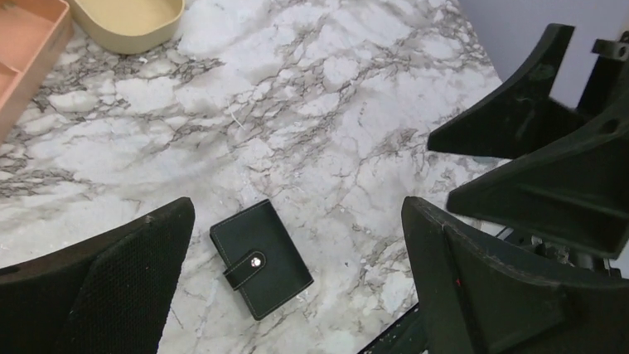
Question: How far to the side of the end effector does the black card holder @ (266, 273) lie? Answer in a sentence.
Answer: That's 0.042 meters to the left.

Question: Tell me how far into the scene the black card holder sits, measured from the camera. Answer in a sentence.
Answer: I'd estimate 0.367 meters.

